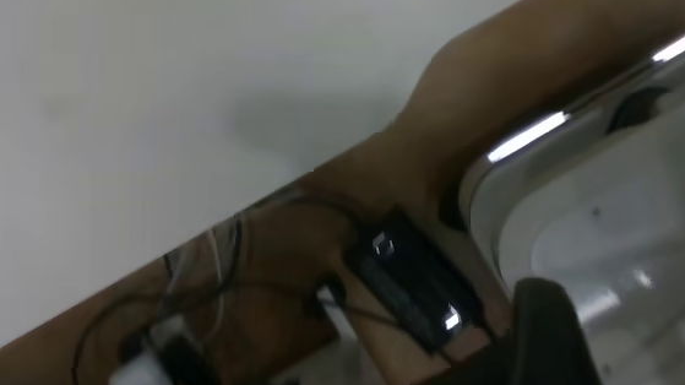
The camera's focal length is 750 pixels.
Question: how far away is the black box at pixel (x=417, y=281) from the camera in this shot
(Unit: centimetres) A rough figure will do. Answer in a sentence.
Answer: Looking through the camera, the black box at pixel (x=417, y=281) is about 133 centimetres away.

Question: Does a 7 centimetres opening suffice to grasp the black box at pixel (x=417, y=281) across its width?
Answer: No.

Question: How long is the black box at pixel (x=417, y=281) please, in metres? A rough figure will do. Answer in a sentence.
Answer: From one end to the other, the black box at pixel (x=417, y=281) is roughly 0.25 metres.

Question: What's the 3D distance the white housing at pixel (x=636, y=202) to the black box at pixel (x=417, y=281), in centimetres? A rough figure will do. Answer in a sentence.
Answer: In the real scene, the white housing at pixel (x=636, y=202) and the black box at pixel (x=417, y=281) are separated by 65 centimetres, point to point.

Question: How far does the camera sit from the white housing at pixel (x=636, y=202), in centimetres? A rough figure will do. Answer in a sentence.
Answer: The white housing at pixel (x=636, y=202) has a depth from the camera of 74 centimetres.

